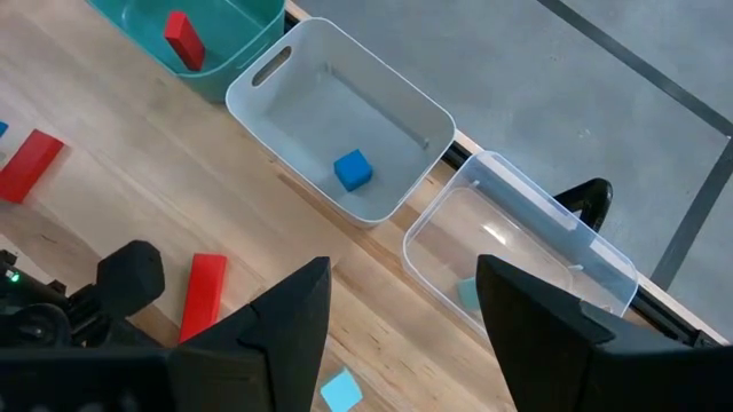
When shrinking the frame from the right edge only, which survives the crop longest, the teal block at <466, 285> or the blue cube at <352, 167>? the blue cube
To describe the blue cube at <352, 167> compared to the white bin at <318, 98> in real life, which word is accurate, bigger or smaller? smaller
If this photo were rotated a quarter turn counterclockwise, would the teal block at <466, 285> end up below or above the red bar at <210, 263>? above
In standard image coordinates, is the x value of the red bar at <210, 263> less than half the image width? yes
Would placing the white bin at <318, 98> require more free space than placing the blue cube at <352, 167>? yes
